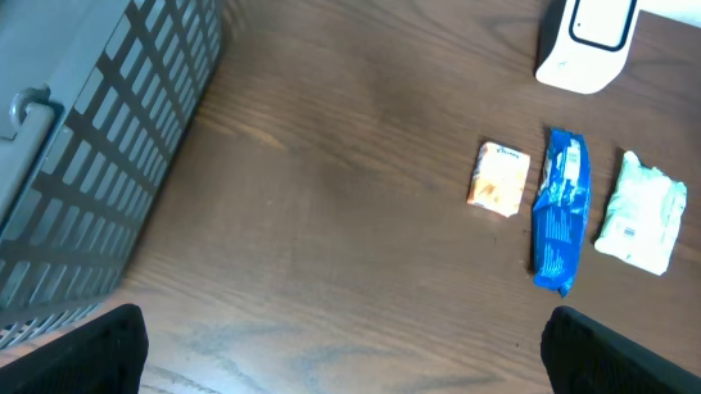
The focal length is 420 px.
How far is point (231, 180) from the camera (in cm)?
46.4
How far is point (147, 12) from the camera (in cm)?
25.9
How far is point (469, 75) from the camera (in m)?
0.533
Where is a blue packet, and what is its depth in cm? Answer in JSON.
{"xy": [562, 202], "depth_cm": 47.1}
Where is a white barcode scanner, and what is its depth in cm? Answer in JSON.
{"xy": [588, 22], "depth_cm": 48.4}
